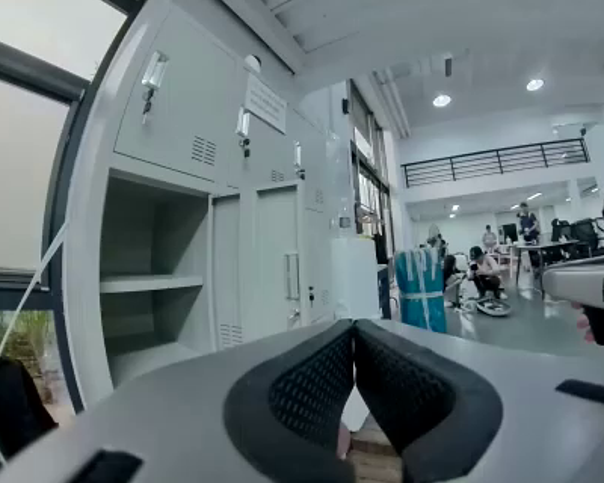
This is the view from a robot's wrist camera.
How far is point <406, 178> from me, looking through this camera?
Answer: Depth: 5291 millimeters.
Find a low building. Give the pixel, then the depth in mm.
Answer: I don't see any low building in this image.
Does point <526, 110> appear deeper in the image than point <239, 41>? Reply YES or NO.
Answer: YES
